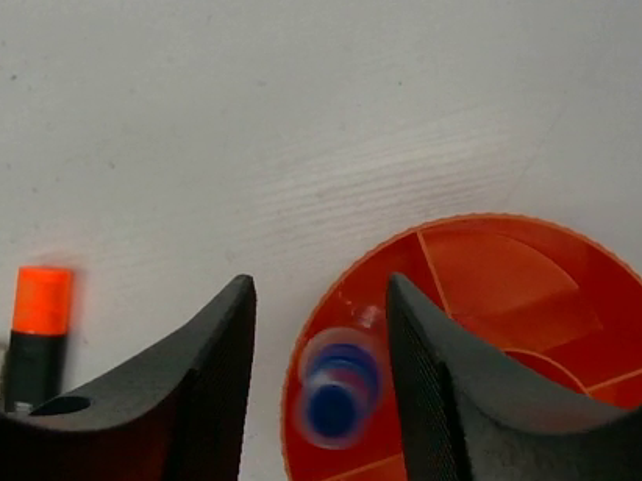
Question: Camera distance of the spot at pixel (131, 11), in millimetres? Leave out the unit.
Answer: 326

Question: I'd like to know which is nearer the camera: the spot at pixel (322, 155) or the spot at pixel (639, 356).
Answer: spot at pixel (639, 356)

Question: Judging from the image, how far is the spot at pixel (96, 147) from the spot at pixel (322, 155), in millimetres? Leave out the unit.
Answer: 121

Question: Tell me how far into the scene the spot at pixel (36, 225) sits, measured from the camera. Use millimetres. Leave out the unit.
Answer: 326

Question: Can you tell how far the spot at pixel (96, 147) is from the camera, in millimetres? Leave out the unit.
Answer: 325

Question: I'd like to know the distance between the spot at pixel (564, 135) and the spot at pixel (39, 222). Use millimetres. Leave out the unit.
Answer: 279

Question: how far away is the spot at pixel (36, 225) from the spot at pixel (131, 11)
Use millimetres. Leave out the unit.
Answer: 126

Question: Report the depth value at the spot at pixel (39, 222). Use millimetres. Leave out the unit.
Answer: 326

